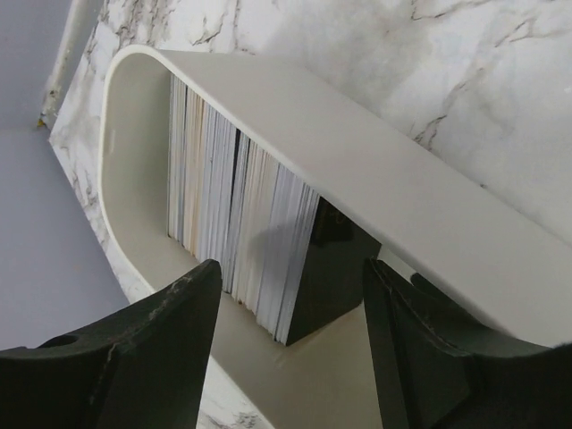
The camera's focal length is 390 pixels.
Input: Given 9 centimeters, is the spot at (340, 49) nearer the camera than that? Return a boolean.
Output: false
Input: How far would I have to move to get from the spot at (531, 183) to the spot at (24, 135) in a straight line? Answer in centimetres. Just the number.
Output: 50.2
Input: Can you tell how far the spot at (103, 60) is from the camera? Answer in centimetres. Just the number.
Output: 30.6
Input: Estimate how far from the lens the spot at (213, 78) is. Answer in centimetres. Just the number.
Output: 13.7
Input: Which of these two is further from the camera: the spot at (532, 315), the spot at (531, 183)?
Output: spot at (531, 183)
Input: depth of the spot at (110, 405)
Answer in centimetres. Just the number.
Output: 6.6
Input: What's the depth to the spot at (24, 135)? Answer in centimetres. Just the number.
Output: 45.2
